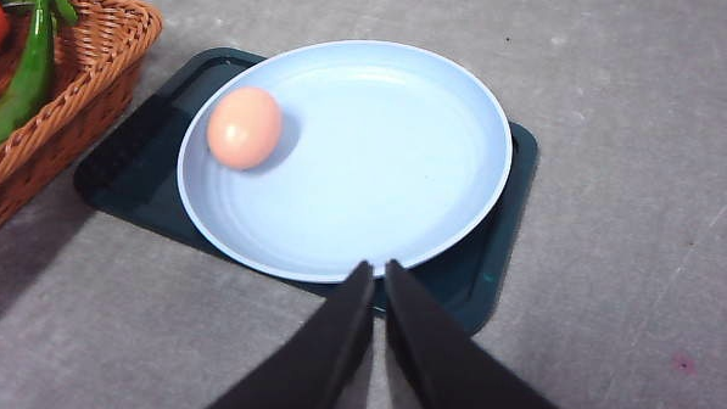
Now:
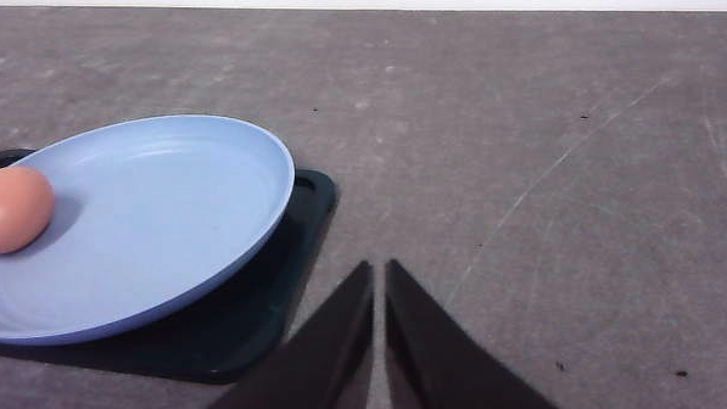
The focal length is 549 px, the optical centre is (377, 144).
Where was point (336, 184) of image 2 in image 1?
[537, 141]
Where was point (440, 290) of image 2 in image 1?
[648, 287]
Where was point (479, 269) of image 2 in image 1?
[689, 272]
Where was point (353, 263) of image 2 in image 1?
[558, 238]
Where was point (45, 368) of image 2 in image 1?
[290, 290]
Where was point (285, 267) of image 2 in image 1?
[494, 232]
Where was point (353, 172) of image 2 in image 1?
[553, 128]
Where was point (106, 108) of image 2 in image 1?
[299, 6]
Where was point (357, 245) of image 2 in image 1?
[560, 218]
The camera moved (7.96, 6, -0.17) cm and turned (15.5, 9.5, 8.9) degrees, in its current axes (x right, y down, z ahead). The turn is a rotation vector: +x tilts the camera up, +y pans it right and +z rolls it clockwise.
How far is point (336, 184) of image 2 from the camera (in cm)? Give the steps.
In image 1: (537, 141)
Lens distortion: small
With the camera's turn undone = (537, 141) rotated by (-15.5, -9.5, -8.9) degrees = (454, 272)
Disparity in x = 454 - 336 = 118 px
Pixels from centre = 454 - 377 = 77 px
Depth = (focal length * move right - pixels from centre * move ahead) / disparity = (549 * 7.96 - 77 * (-0.17)) / 118 = (4370.04 - (-13.09)) / 118 = 4383.13 / 118 = 37.1 cm
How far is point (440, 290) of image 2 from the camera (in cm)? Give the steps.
In image 1: (648, 287)
Lens distortion: small
With the camera's turn undone = (648, 287) rotated by (-15.5, -9.5, -8.9) degrees = (594, 404)
Disparity in x = 594 - 440 = 154 px
Pixels from centre = 594 - 377 = 217 px
Depth = (focal length * move right - pixels from centre * move ahead) / disparity = (549 * 7.96 - 217 * (-0.17)) / 154 = (4370.04 - (-36.89)) / 154 = 4406.93 / 154 = 28.6 cm
